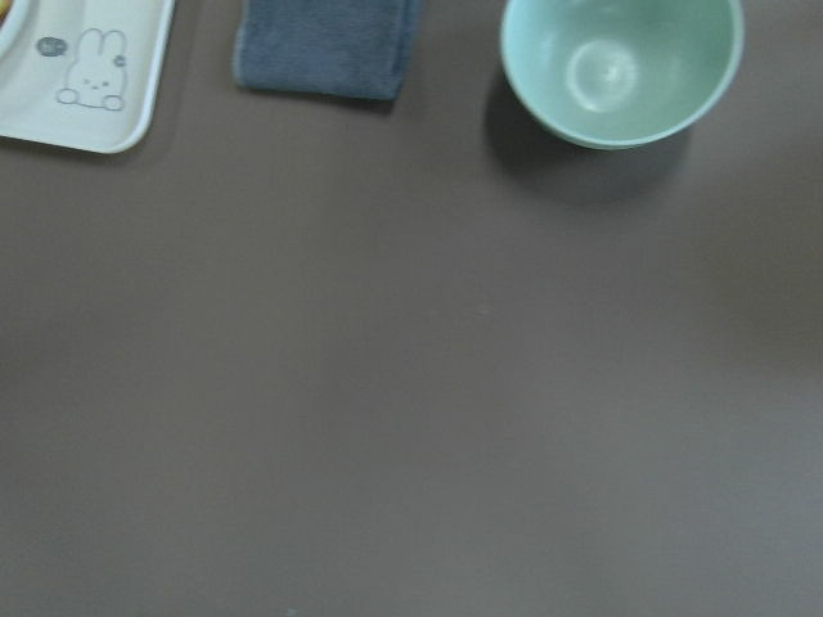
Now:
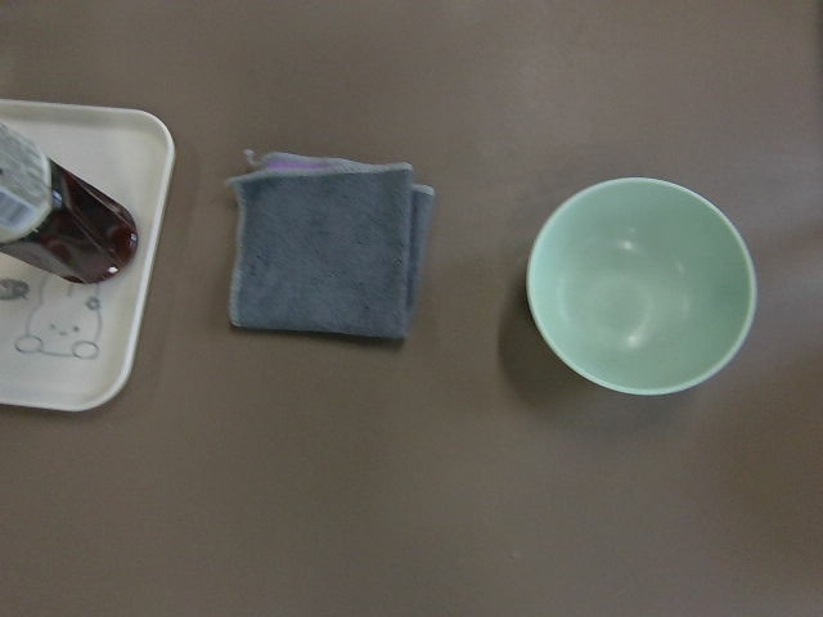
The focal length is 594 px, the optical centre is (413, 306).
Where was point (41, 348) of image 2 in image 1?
[77, 100]
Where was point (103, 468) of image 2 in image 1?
[123, 205]
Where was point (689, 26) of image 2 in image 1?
out of view
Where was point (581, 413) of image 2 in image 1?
[552, 180]
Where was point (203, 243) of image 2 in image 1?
[216, 8]
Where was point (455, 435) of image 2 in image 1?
[428, 193]
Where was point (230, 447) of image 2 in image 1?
[228, 193]
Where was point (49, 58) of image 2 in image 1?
out of view
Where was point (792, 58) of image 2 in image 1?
out of view
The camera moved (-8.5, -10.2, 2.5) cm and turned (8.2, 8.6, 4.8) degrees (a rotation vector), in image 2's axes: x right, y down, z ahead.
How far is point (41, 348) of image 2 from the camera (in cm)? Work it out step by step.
In image 1: (77, 100)
Lens distortion: small
With the camera's turn undone = (77, 100) rotated by (-8.2, -8.6, -4.8) degrees = (-51, 209)
Parallax in y = 209 − 348 = -139 px
Pixels from centre = 209 − 306 = -97 px
Depth = (focal length × move down − pixels from centre × move ahead) / parallax = (594 × (-10.2) − (-97) × 2.5) / (-139) = (-6058.8 − (-242.5)) / (-139) = -5816.3 / (-139) = 41.8 cm
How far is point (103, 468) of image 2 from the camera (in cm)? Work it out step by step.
In image 1: (123, 205)
Lens distortion: small
With the camera's turn undone = (123, 205) rotated by (-8.2, -8.6, -4.8) degrees = (3, 316)
Parallax in y = 316 − 468 = -152 px
Pixels from centre = 316 − 306 = 10 px
Depth = (focal length × move down − pixels from centre × move ahead) / parallax = (594 × (-10.2) − 10 × 2.5) / (-152) = (-6058.8 − 25) / (-152) = -6083.8 / (-152) = 40.0 cm
